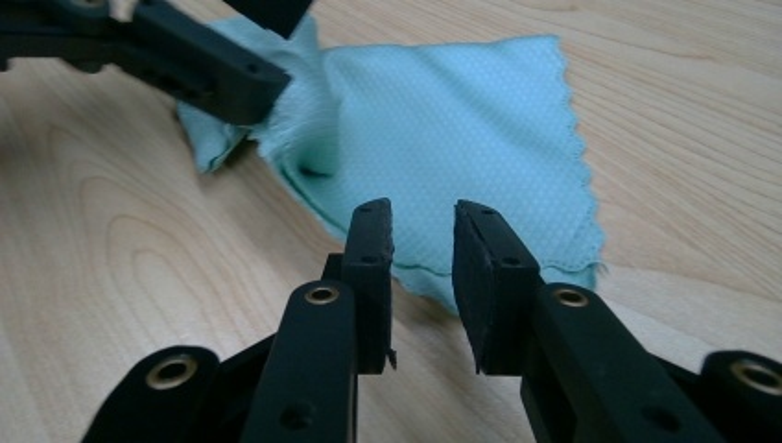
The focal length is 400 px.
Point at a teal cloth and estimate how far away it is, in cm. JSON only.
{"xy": [432, 124], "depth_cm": 16.5}
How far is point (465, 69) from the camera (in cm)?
18.1
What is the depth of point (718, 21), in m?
0.186
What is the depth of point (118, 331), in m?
0.132
